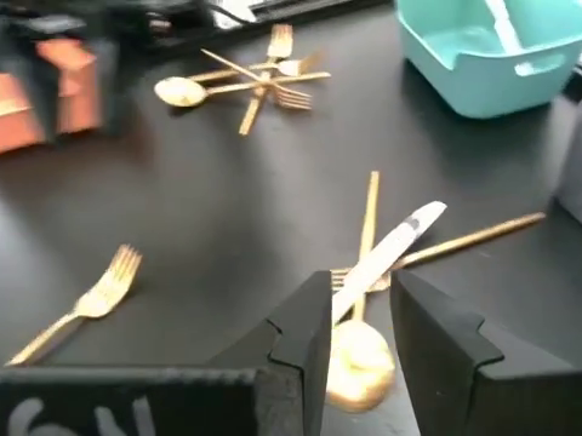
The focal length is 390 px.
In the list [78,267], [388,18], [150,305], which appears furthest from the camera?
[388,18]

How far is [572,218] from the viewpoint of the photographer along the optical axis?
300 mm

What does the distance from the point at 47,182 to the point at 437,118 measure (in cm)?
41.7

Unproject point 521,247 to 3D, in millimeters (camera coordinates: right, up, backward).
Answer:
(181, -23, -291)

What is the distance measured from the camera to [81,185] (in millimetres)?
424

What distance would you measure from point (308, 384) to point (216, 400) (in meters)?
0.032

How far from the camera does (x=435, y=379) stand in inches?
2.80

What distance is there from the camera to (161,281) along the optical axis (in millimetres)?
328

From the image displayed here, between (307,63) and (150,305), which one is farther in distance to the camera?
(307,63)

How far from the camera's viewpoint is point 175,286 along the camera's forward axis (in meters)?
0.322

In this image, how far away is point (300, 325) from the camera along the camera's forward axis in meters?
0.072

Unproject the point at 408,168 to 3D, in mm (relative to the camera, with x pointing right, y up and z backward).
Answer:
(112, 47, -366)

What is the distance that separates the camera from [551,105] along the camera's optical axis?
0.392 meters

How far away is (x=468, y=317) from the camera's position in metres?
0.073

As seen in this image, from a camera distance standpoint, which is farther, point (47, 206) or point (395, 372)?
point (47, 206)

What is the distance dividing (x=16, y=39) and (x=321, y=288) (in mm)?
278

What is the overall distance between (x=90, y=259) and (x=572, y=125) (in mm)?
473

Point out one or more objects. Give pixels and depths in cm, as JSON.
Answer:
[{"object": "white knife", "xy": [399, 242], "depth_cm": 29.2}]
